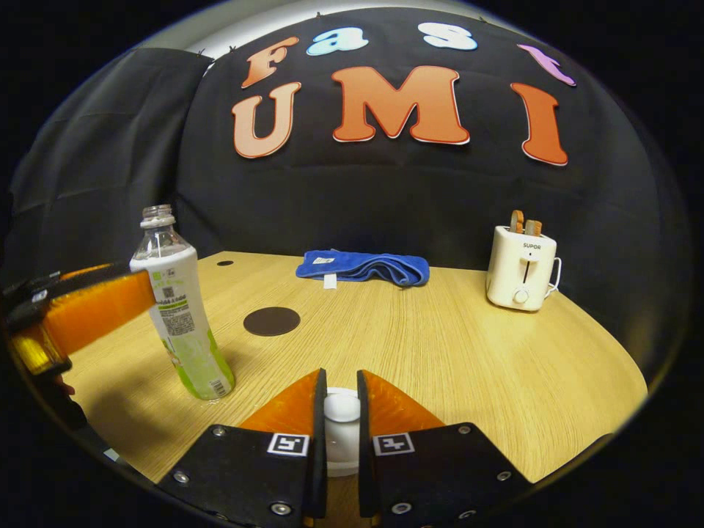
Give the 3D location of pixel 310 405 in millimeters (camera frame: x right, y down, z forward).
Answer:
(-20, 83, 99)

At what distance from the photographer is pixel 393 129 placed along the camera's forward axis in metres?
0.541

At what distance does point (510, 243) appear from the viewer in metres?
0.377

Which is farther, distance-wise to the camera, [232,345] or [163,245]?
[232,345]

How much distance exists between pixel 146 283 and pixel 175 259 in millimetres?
34

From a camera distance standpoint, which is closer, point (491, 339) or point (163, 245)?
point (163, 245)

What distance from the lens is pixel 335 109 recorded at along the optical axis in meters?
0.549

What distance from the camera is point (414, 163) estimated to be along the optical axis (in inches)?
22.30

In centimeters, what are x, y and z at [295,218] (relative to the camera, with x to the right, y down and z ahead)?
(-18.3, -16.9, 73.9)

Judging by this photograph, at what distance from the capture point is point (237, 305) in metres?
0.432

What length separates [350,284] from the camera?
577mm

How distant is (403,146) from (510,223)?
379mm

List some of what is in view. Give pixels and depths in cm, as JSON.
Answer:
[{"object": "teacup lid", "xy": [340, 407], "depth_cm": 10.3}, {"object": "worktop", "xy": [454, 345], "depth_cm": 30.4}, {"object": "coaster", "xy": [271, 321], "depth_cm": 37.4}, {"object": "blue cloth", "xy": [363, 267], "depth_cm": 61.2}, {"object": "toaster", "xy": [522, 267], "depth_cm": 36.4}]

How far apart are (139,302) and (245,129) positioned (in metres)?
0.830

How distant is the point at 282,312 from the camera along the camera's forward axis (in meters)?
0.414

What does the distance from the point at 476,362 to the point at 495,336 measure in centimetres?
9.1

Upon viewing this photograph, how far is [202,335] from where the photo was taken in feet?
0.564

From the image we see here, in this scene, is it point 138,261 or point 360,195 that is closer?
point 138,261
